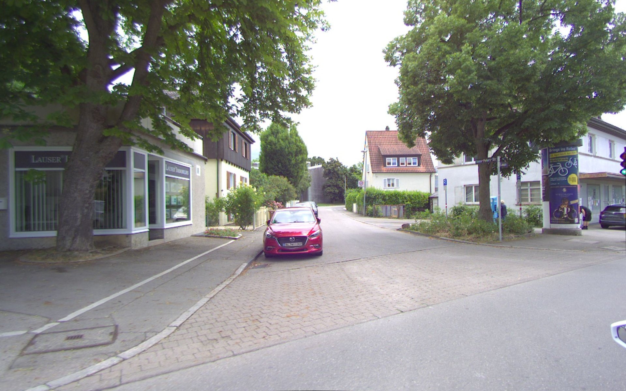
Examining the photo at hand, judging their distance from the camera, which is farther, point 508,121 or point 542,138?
point 508,121

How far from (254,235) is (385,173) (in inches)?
1222

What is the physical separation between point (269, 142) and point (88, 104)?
32.3m

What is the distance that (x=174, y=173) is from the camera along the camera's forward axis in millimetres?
12363

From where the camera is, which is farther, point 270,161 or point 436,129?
point 270,161

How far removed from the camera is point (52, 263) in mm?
7040

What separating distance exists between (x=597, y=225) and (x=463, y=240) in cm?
1236

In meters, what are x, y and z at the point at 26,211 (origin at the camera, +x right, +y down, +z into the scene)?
(-10.03, 0.47, 11.14)

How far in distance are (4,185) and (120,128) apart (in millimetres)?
3968

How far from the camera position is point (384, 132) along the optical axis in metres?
46.8

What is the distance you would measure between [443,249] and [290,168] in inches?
1230

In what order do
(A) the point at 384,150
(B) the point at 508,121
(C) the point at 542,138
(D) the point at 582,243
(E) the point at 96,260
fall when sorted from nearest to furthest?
(E) the point at 96,260
(D) the point at 582,243
(C) the point at 542,138
(B) the point at 508,121
(A) the point at 384,150

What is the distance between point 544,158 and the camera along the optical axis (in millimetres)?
14820

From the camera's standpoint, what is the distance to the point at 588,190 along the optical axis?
21377 millimetres

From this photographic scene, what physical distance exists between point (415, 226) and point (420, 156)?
2950cm

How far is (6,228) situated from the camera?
28.9ft

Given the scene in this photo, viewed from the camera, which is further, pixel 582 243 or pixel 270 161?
pixel 270 161

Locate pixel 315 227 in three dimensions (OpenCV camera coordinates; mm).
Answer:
(15, 837, 9466)

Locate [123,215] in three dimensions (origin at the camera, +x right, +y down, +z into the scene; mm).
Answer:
(-5440, 488, 9102)

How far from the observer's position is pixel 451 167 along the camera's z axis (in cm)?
2661

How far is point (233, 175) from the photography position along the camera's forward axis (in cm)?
2487

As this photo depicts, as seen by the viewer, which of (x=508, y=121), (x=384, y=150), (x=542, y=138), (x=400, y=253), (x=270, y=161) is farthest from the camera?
(x=384, y=150)

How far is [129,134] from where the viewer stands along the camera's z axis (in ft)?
27.3
